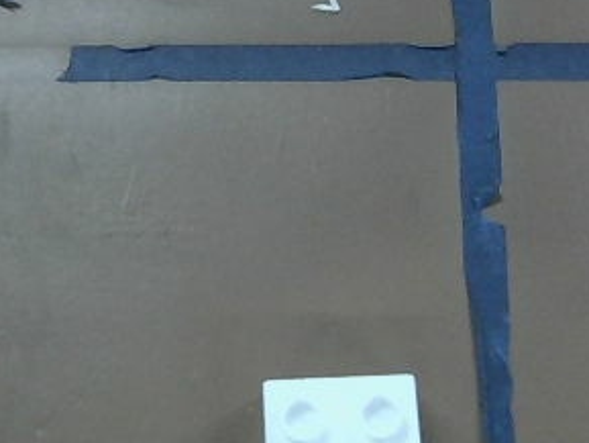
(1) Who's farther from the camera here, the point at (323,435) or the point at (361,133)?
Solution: point at (361,133)
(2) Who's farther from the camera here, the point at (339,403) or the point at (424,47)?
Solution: point at (424,47)
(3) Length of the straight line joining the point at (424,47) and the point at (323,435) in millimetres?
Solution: 102
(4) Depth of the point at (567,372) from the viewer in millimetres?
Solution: 220
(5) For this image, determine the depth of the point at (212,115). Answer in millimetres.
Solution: 238
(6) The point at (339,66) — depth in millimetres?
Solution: 240
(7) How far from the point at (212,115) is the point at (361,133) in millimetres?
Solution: 38
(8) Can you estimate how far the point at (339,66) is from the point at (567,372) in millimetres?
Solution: 91
